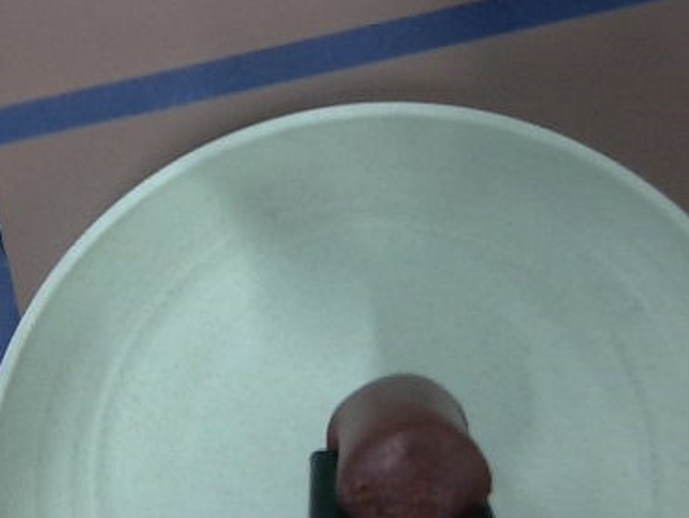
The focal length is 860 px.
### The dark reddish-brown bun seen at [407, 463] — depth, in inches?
Maybe 5.2 inches.

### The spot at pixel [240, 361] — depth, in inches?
Maybe 8.8 inches.

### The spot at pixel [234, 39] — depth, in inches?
Maybe 8.7 inches.

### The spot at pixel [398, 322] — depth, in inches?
Maybe 8.7 inches.

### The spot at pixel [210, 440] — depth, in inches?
Maybe 8.9 inches.

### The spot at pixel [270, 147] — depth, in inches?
Maybe 8.0 inches.

